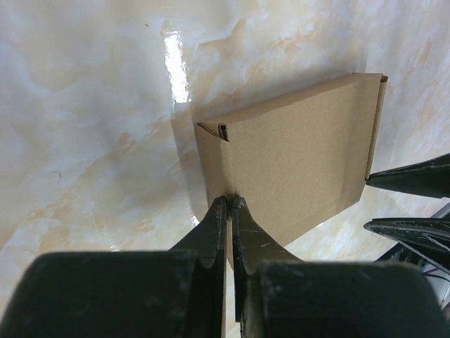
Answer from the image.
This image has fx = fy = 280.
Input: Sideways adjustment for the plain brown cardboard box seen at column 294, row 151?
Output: Right: 36mm
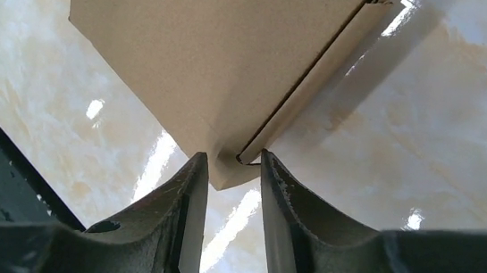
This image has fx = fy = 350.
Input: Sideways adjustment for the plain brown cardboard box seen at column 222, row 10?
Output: Left: 5mm
